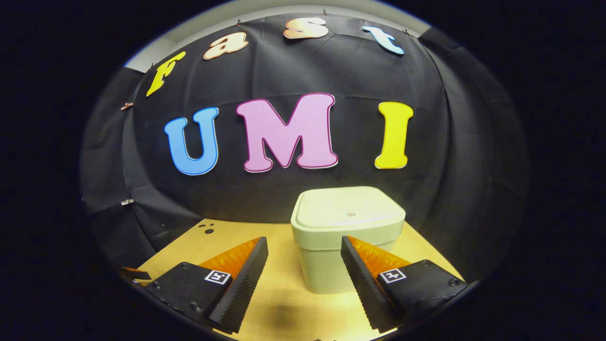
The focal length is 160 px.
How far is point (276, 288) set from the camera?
31.0 centimetres

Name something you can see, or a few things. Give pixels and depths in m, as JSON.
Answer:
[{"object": "garbage bin", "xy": [325, 243], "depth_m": 0.200}]

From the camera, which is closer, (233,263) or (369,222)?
(233,263)

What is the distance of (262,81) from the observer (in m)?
0.435

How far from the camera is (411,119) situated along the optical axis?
45.4 cm

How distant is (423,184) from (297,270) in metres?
0.677

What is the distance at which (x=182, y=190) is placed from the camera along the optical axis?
1.999 feet

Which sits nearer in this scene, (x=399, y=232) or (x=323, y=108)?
(x=399, y=232)

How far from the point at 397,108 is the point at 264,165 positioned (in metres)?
0.567

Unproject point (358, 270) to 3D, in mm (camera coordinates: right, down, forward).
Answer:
(40, 78, 84)

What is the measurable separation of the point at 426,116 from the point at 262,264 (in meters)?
0.747

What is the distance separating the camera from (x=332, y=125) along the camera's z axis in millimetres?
491

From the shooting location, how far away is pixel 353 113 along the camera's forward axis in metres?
0.471

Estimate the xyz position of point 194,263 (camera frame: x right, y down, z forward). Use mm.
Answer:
(-412, 381, 367)

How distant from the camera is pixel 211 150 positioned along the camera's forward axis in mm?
524

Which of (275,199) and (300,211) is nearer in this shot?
(300,211)

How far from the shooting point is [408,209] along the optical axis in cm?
61.2

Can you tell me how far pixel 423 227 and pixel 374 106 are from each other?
0.780 metres
